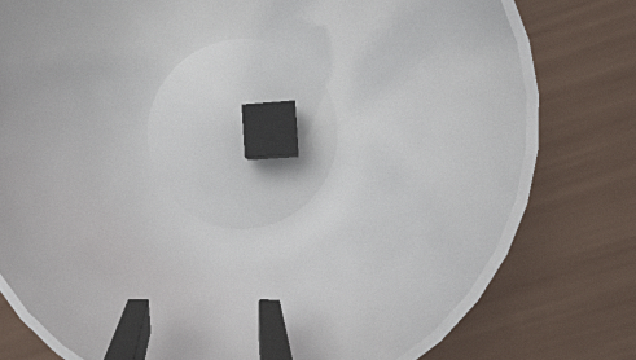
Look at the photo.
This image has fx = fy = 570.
If I drew a straight line from the bowl located at 152,131 to the cube located at 270,130, how long would it be?
approx. 1.8 in
I want to know how far the bowl located at 152,131 is from the camera.
approx. 7.8 in
Judge whether point 472,188 lies more than 3.7 in away from the camera. Yes or no?
yes
Are the camera and point 147,180 separated by more than 10 in? Yes or no?
no
